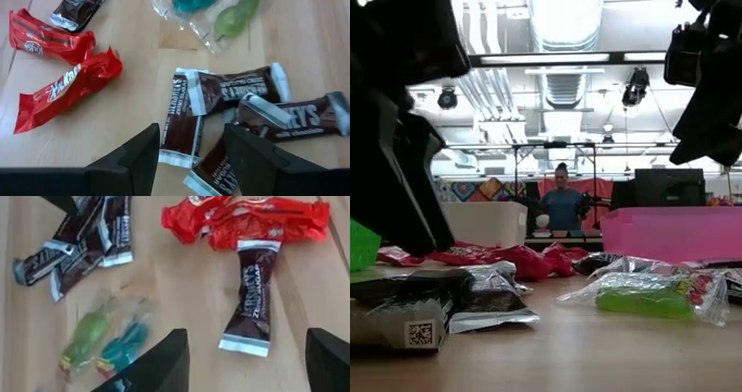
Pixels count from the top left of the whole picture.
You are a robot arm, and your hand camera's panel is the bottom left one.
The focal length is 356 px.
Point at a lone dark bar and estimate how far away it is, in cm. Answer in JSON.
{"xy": [252, 295], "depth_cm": 22.2}
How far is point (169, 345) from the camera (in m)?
0.090
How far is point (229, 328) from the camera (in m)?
0.223
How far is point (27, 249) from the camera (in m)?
0.347
